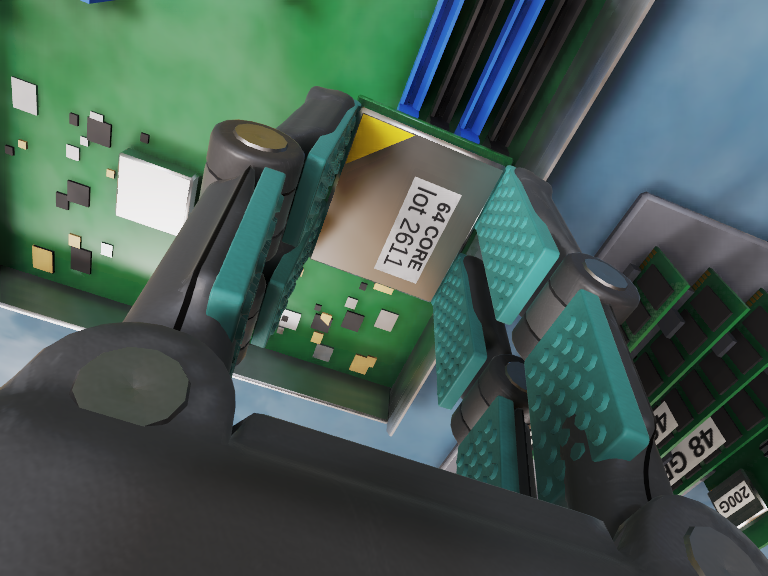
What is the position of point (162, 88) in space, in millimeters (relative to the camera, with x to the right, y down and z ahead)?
(-85, -76, 186)

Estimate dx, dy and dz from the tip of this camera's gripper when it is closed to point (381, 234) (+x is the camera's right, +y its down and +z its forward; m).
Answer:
(-0.004, -0.004, 0.015)

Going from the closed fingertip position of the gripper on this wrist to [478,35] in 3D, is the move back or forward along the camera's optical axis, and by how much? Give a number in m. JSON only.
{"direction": "forward", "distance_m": 0.037}

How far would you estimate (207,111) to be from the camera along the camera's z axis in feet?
0.62

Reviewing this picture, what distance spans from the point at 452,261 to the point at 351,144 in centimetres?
4.5

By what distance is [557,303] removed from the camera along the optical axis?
0.304 ft

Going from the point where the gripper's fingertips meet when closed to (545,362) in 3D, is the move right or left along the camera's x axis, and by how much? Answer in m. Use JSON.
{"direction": "right", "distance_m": 0.026}

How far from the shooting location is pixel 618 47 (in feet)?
0.48

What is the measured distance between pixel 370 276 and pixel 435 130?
48 millimetres

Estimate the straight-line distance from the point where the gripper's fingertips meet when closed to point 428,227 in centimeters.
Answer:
1.6

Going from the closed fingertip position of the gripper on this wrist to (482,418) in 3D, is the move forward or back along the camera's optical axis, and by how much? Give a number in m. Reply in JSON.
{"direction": "back", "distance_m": 0.022}

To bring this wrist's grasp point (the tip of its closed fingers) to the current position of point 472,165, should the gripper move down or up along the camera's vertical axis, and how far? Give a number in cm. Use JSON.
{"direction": "up", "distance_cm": 2.0}

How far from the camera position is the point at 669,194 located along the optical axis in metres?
0.20

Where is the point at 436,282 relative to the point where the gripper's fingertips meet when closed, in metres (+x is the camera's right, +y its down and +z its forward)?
(0.013, 0.010, 0.023)

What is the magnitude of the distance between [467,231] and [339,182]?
39mm

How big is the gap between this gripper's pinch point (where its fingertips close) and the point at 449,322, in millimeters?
26

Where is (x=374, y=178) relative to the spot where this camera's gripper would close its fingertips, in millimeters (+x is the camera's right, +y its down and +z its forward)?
(-6, -18, 5)

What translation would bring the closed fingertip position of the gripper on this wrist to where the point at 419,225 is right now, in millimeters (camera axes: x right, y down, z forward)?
(7, -6, 12)

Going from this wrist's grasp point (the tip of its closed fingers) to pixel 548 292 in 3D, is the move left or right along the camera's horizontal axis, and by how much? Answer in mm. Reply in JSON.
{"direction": "right", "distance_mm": 29}

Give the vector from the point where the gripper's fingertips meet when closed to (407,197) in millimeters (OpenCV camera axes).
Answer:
(3, -13, 7)
